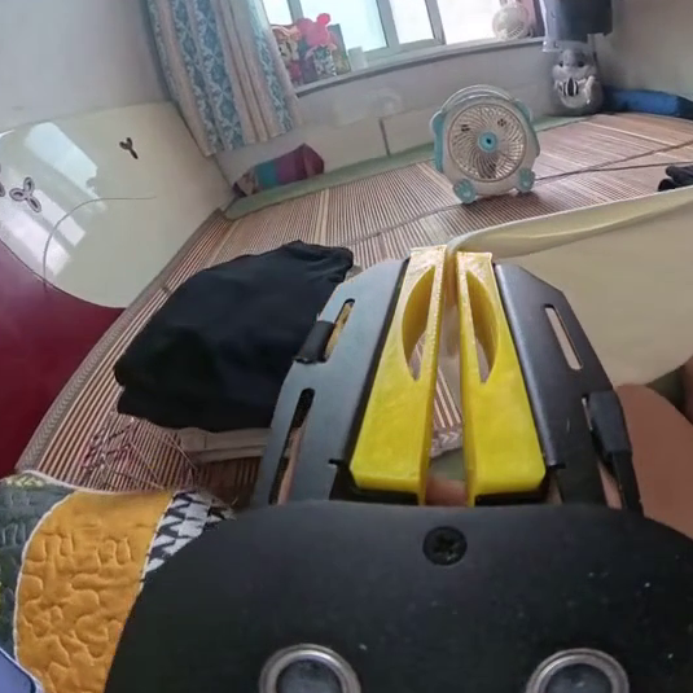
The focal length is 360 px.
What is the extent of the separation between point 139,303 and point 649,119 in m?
2.106

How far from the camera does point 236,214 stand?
1.698 m

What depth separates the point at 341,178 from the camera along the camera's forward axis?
1655mm

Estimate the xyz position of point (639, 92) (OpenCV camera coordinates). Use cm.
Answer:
(138.5, -122.4, 108.3)

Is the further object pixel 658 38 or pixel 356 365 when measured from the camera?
pixel 658 38

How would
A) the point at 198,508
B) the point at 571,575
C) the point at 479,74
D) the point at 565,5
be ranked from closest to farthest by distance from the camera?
the point at 571,575, the point at 198,508, the point at 565,5, the point at 479,74

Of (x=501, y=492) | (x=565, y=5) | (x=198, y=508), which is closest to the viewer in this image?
(x=501, y=492)

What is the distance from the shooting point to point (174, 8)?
1.271 metres

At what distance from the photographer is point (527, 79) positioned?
57.42 inches

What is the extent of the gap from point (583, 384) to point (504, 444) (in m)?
0.024

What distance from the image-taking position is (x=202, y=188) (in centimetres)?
161.5

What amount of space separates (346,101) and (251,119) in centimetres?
50.4

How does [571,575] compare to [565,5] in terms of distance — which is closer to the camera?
[571,575]

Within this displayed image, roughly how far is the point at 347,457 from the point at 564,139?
1648 mm

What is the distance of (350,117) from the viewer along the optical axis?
66.59 inches

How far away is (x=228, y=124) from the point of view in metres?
1.650

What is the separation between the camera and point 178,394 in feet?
1.433

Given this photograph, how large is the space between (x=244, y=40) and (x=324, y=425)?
201.3 cm

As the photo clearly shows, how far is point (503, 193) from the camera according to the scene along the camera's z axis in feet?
3.001

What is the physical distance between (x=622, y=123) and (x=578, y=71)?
48.9cm

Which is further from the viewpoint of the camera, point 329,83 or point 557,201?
point 329,83

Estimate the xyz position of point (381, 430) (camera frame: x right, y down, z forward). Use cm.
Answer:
(0.7, 1.7, 7.6)

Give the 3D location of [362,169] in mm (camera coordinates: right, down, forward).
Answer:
(46, -875, 1691)
